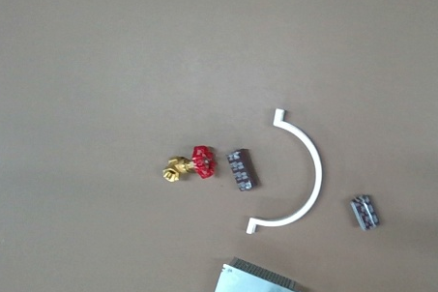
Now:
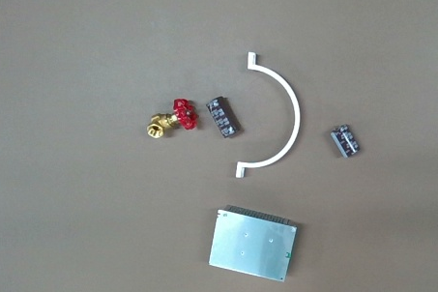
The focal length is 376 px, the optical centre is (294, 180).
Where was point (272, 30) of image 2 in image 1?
[304, 88]
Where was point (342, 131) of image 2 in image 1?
[363, 203]
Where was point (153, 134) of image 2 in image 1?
[168, 178]
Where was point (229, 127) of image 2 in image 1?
[247, 181]
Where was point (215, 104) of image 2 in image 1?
[235, 157]
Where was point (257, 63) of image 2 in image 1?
[284, 119]
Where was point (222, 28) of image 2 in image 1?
[253, 79]
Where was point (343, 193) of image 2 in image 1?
[356, 264]
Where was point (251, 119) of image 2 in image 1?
[271, 175]
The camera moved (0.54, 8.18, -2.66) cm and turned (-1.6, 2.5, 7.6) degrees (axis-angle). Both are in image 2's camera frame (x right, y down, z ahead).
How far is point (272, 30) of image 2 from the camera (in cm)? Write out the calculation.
In image 1: (304, 88)
Lens distortion: small
Without the rotation = (304, 88) rotated by (1.6, -2.5, -7.6) degrees = (275, 77)
Shift in y = 77 - 30 = 47 px
Pixels from centre = 77 - 180 = -103 px
Depth = (focal length × move down - pixels from centre × move ahead) / shift = (376 × 8.18 - (-103) × (-2.66)) / 47 = (3075.68 - 273.98) / 47 = 2801.7 / 47 = 59.6 cm
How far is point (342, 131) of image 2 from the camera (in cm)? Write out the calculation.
In image 1: (363, 203)
Lens distortion: small
Without the rotation = (363, 203) rotated by (1.6, -2.5, -7.6) degrees = (348, 184)
Shift in y = 184 - 131 = 53 px
Pixels from centre = 184 - 180 = 4 px
Depth = (focal length × move down - pixels from centre × move ahead) / shift = (376 × 8.18 - 4 × (-2.66)) / 53 = (3075.68 - (-10.64)) / 53 = 3086.32 / 53 = 58.2 cm
